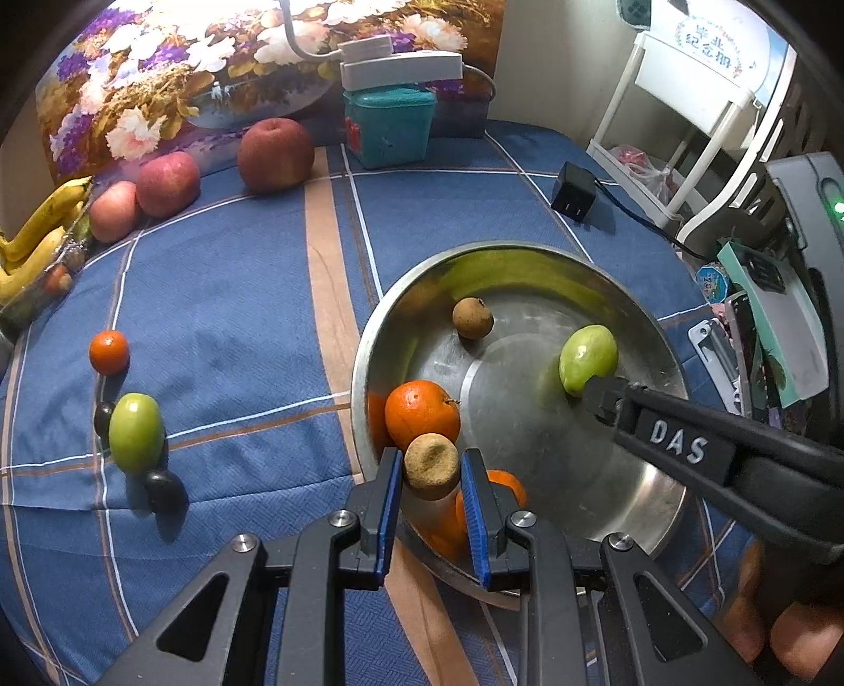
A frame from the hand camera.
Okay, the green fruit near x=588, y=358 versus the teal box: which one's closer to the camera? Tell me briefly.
The green fruit, it seems.

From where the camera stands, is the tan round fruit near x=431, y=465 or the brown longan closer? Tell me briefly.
Should be the tan round fruit.

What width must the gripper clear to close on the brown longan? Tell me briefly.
I'd put it at 1.0 inches.

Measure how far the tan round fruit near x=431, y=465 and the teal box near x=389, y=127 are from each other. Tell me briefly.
approx 11.7 inches

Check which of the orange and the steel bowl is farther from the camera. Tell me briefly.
That would be the steel bowl.

